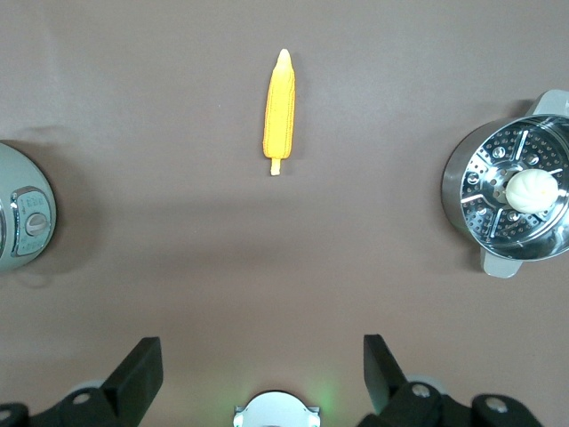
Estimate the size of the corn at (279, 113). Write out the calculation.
Real span ~ 21.0 cm
Endpoints: (275, 175), (284, 49)
Span in the image = sqrt((284 - 275)**2 + (175 - 49)**2) = 126 px
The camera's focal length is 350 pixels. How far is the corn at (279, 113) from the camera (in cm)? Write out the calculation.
Distance = focal length * real span / span in the image = 350 * 21.0 / 126 = 58.3 cm
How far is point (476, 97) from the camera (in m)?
0.594
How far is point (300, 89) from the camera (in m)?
0.607
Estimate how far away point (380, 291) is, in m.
0.673
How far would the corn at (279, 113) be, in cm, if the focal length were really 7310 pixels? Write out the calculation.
Distance = focal length * real span / span in the image = 7310 * 21.0 / 126 = 1218.3 cm
